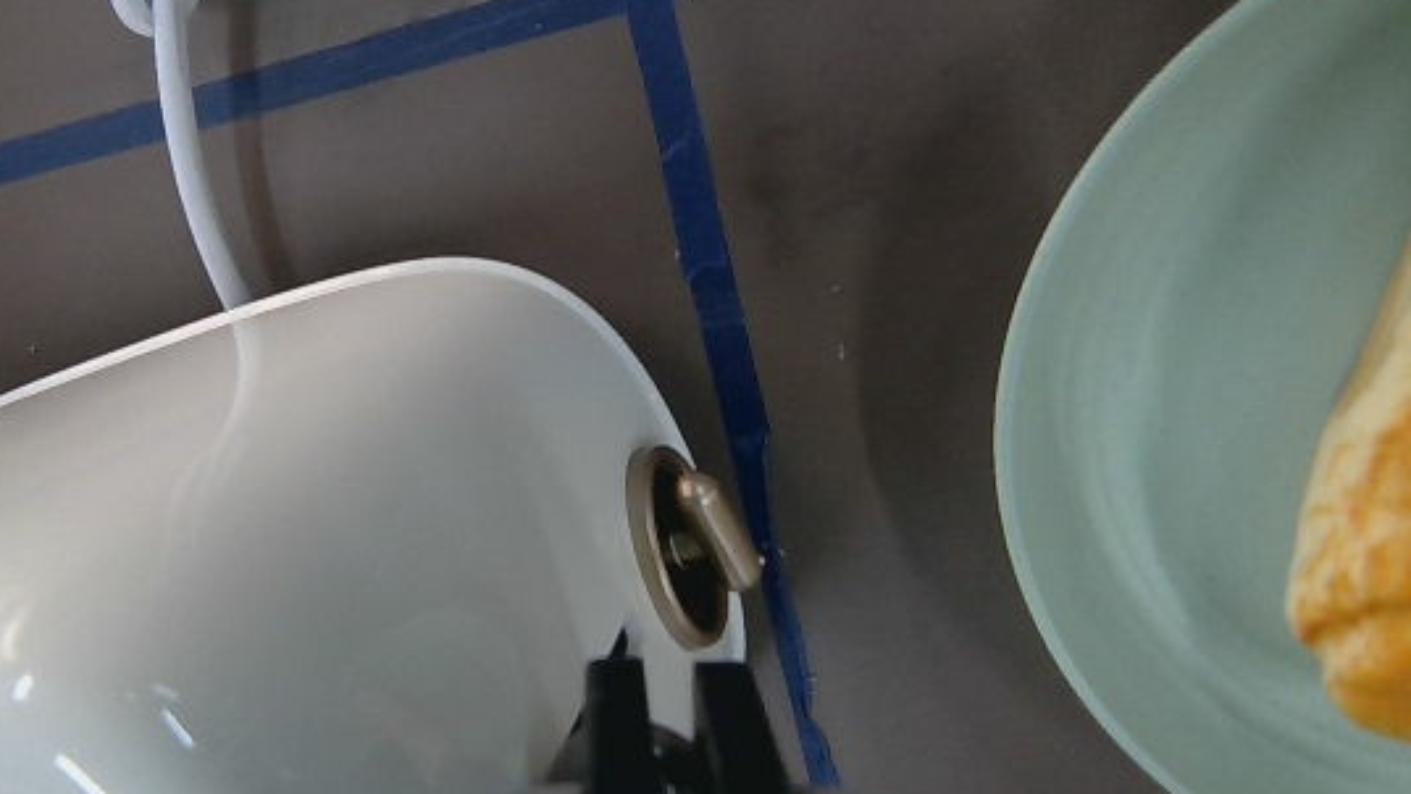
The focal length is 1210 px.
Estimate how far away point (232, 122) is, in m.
0.284
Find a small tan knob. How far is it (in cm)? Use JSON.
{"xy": [681, 548], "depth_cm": 22.9}
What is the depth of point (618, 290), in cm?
27.0
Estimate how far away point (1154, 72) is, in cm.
22.7
